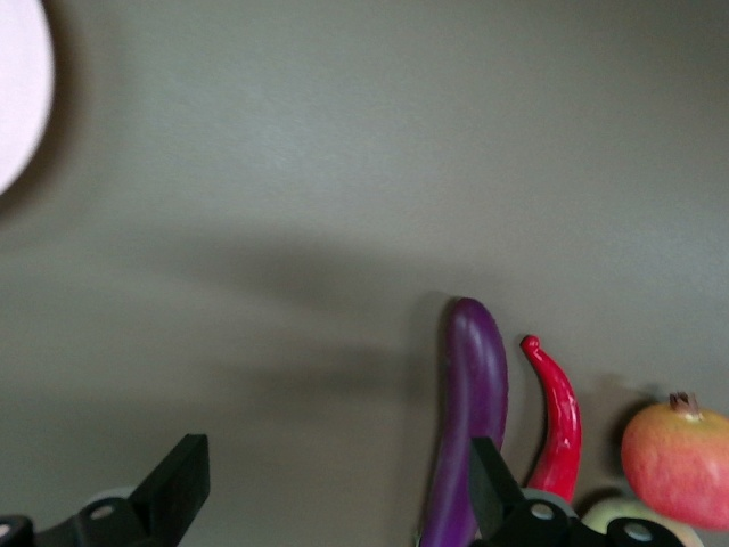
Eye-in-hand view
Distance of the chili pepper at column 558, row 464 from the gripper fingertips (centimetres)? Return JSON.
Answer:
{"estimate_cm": 21.9}
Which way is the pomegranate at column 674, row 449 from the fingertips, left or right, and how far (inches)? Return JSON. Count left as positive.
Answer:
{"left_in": -8.2}
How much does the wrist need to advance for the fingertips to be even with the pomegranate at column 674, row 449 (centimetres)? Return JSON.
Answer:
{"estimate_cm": 11.3}
